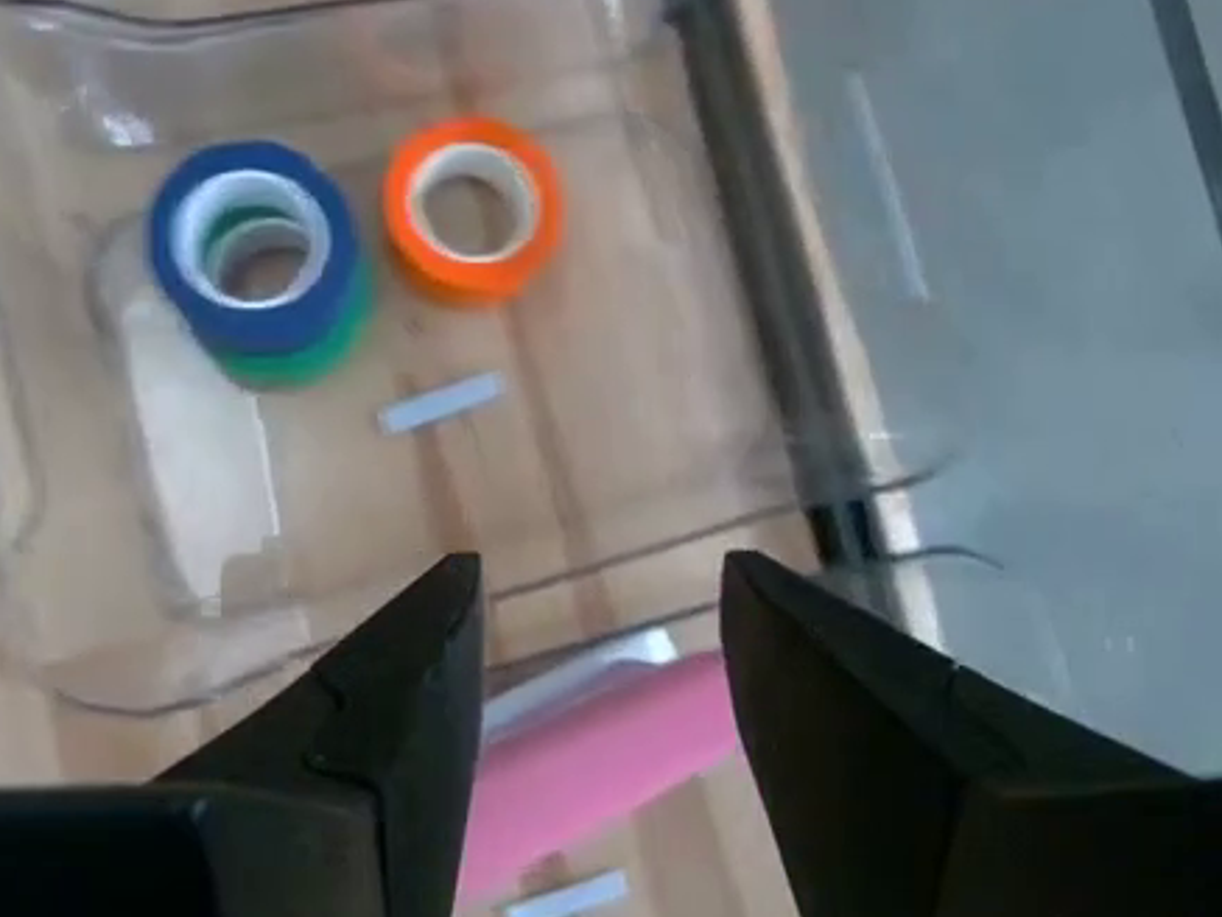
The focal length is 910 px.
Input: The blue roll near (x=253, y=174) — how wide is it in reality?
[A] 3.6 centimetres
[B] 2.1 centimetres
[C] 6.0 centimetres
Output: C
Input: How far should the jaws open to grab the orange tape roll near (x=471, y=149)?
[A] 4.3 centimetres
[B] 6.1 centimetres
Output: B
